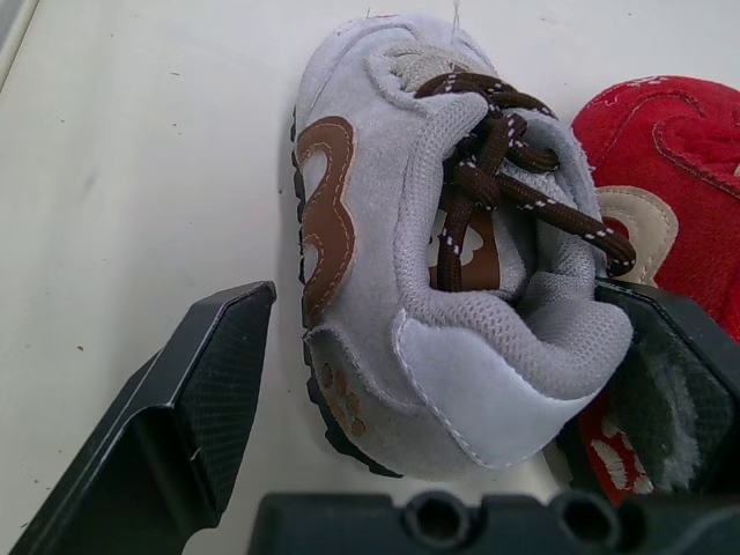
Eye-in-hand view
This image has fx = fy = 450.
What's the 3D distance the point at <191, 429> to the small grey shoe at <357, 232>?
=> 4.3 cm.
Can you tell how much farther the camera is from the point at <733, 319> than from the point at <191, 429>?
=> 2.6 cm.
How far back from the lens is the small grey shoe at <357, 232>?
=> 8.4 cm.
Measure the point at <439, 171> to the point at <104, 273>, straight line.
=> 10.1 cm.
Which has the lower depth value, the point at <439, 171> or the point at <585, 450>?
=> The point at <439, 171>.
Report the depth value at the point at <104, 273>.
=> 12.8 cm.
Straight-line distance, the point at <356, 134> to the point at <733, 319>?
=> 8.6 cm.
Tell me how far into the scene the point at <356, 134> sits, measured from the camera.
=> 9.6 cm.
